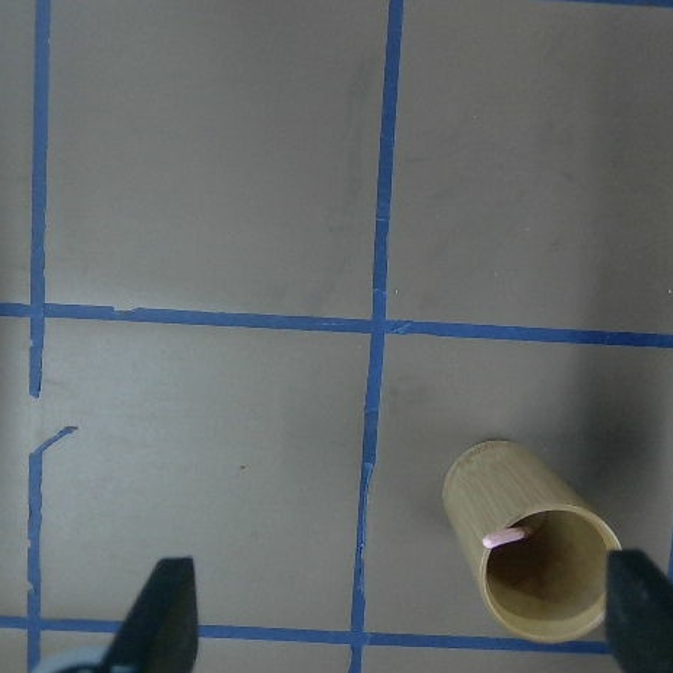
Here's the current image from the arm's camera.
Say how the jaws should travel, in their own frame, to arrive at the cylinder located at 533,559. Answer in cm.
11.6 cm right, 13.8 cm down and 29.5 cm forward
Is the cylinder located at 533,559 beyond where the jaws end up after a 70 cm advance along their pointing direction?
no
